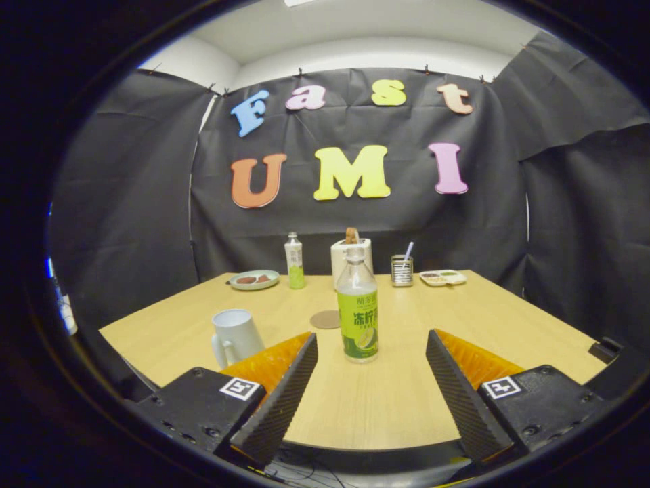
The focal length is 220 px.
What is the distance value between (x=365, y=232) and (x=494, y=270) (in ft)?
2.15

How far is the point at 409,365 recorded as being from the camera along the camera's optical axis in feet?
0.91

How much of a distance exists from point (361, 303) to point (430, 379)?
0.17 meters

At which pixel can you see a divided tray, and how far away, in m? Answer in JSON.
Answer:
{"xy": [443, 276], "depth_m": 0.671}

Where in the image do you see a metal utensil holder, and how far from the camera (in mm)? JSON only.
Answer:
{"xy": [402, 270], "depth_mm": 689}

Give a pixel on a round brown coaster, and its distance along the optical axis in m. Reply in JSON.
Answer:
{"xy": [326, 320], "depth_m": 0.488}

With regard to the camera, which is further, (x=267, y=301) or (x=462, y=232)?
(x=462, y=232)

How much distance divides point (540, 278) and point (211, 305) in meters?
1.33

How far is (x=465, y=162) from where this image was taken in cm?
79.3

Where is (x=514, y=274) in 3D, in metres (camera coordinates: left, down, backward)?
(-0.901, 0.173, -0.751)

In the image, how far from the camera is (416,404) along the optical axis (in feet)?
0.60

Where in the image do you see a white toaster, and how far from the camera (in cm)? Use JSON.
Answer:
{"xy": [349, 255], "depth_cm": 31.1}

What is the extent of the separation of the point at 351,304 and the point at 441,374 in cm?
20.4

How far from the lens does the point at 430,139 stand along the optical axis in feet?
2.78

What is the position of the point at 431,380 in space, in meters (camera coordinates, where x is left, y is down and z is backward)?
(-0.139, 0.229, -0.226)

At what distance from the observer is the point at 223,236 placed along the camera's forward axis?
1069mm

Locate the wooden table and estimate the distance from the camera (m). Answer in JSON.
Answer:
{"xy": [408, 400], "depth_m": 0.197}

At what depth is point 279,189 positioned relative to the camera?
101.5 cm

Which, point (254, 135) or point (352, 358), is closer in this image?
point (352, 358)

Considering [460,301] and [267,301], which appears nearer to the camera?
[460,301]

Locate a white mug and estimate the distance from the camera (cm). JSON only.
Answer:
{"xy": [235, 337], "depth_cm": 30.3}

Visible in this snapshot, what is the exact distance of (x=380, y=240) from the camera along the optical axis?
3.032ft

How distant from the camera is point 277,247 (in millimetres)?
1025
